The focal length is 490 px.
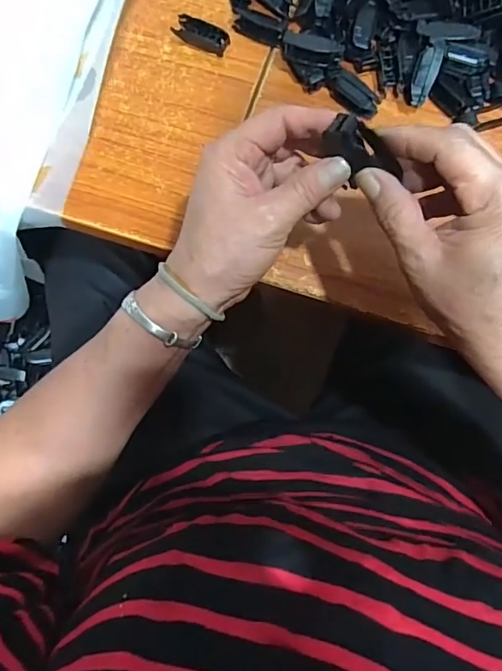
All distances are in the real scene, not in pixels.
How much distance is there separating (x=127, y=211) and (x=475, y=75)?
30.0 centimetres

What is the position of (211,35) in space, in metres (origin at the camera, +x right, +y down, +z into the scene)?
(-0.034, -0.253, 0.394)

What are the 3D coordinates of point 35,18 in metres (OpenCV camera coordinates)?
(-0.186, -0.275, 0.411)

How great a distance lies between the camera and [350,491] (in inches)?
13.31

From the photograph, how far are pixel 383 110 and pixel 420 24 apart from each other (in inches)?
2.64

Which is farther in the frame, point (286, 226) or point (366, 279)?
point (366, 279)

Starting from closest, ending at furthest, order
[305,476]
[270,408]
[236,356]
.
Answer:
[305,476]
[270,408]
[236,356]

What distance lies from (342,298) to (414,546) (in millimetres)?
176

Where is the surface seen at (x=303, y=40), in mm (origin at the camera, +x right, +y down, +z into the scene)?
(41, -234, 368)

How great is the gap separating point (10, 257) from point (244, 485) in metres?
0.27

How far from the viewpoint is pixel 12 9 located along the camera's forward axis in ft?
1.31

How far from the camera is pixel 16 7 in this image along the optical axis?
0.40 meters

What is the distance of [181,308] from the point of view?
283 mm

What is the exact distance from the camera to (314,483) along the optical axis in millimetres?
350

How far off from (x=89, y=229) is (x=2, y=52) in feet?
0.57

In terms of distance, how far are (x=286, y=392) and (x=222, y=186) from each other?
736 millimetres

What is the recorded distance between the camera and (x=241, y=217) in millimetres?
268

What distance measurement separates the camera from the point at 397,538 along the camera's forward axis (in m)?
0.26

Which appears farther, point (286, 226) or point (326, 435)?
point (326, 435)

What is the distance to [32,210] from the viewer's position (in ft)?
1.29

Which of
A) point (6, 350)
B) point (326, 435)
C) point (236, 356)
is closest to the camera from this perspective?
point (326, 435)

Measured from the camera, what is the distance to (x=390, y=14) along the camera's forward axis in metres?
0.37
